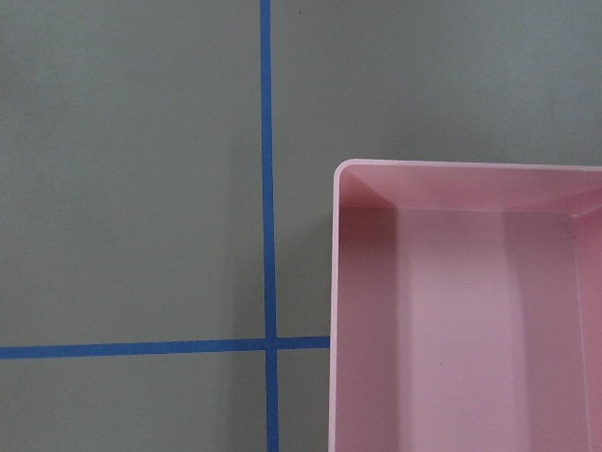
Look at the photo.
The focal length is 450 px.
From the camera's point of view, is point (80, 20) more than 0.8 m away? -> No.
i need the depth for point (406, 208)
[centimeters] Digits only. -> 41.2
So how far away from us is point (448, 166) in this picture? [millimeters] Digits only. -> 317
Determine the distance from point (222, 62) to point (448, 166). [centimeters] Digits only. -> 25.0
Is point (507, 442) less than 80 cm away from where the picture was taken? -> Yes.
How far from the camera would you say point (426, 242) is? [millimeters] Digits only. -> 407
